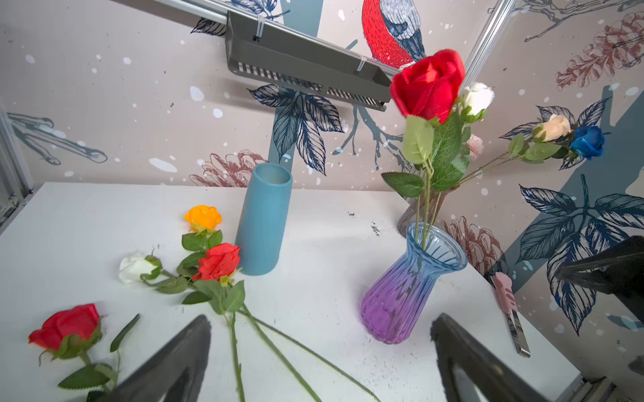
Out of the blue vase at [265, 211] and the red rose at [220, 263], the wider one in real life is the blue vase.
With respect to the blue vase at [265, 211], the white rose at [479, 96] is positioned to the right in the frame.
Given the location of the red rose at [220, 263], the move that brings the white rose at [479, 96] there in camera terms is 444 millimetres left, 266 millimetres down and 17 millimetres forward.
